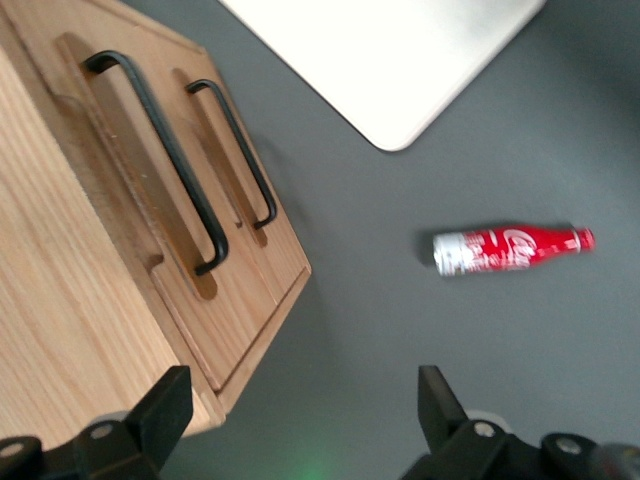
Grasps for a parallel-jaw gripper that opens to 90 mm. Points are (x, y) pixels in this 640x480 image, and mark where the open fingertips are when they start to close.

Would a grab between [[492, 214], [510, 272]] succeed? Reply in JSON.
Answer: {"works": true}

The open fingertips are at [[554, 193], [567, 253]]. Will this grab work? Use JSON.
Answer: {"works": false, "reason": "off_balance"}

